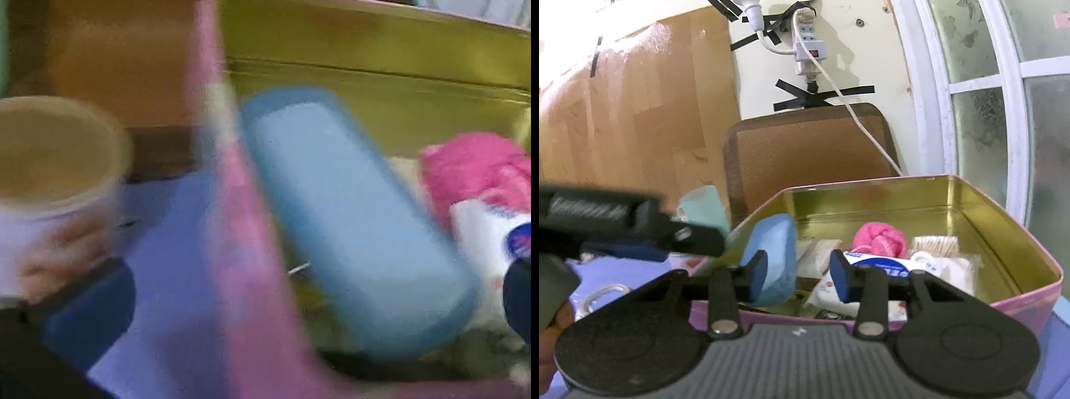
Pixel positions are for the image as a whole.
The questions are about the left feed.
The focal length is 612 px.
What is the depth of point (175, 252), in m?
0.27
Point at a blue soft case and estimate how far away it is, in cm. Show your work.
Location: (354, 215)
Edge pixels: (296, 255), (406, 183)
Size in the image = √((406 − 296)² + (255 − 183)²) = 131 px
True size ≈ 5.3 cm
Distance = focal length × true size ÷ size in the image = 612 × 5.3 ÷ 131 = 24.8 cm
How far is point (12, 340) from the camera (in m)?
0.08
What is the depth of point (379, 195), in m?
0.24
